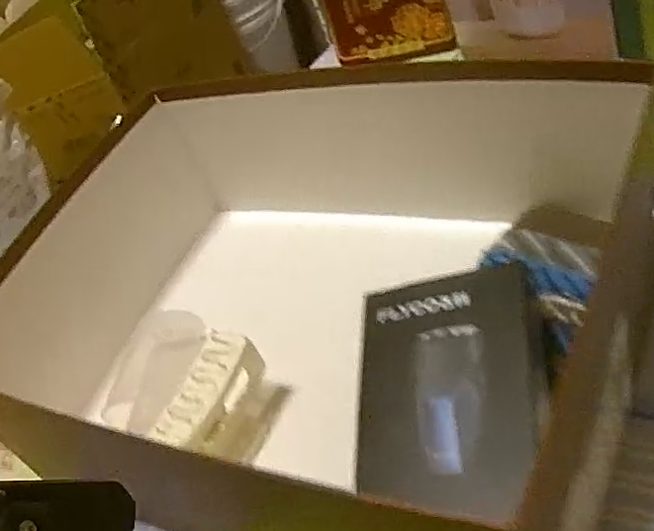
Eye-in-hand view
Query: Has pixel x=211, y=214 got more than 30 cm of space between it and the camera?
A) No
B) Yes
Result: B)
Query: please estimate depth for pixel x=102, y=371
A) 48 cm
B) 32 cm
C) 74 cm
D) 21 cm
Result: A)
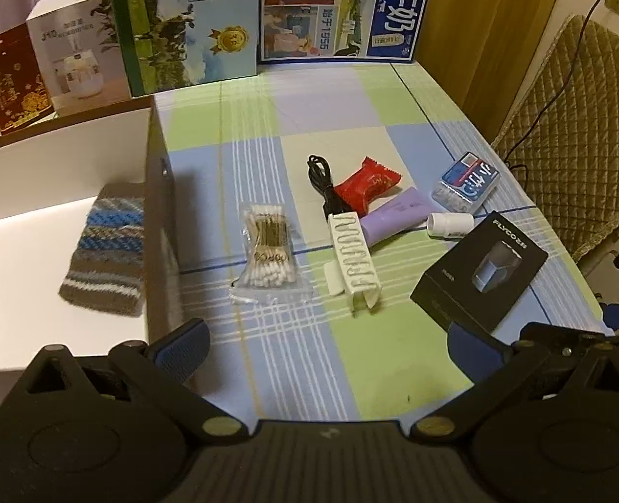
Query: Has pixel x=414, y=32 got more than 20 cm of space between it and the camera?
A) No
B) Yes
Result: B)
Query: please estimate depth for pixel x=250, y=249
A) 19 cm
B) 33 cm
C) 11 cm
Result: B)
